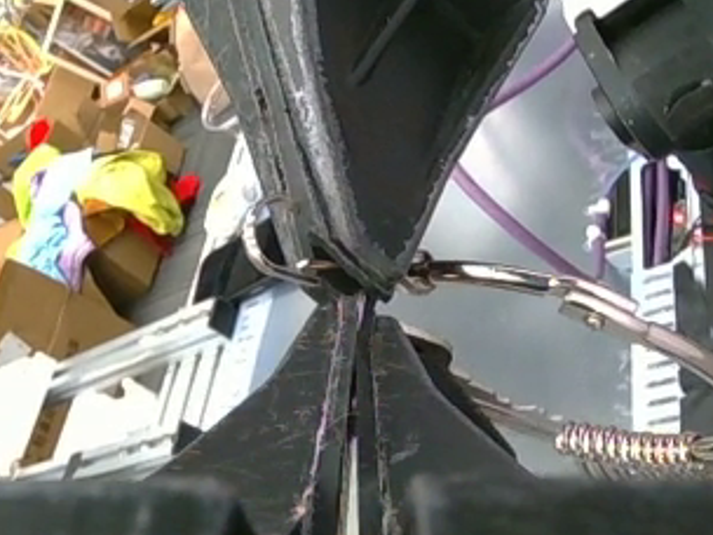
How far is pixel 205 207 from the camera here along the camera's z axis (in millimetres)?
2665

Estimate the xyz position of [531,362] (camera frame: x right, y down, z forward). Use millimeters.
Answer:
(105, 56, 554)

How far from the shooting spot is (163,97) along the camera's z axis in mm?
3133

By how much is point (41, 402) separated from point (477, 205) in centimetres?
49.7

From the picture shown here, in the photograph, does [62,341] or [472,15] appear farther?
[62,341]

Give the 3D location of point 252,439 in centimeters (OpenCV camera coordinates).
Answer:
(-1.0, 1.7, 9.0)

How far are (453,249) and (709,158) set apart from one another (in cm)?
23.0

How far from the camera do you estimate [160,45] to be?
133.84 inches

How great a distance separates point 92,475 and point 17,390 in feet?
0.582

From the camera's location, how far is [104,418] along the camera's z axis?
0.845 meters

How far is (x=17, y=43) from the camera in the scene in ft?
11.402

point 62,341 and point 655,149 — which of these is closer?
point 655,149

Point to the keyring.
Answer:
[709, 360]

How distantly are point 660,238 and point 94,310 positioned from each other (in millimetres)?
2137

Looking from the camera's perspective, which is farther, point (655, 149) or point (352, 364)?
point (655, 149)

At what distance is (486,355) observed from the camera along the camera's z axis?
581 mm

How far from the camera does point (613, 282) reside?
1.762 ft

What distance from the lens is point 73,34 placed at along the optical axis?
343.5 cm
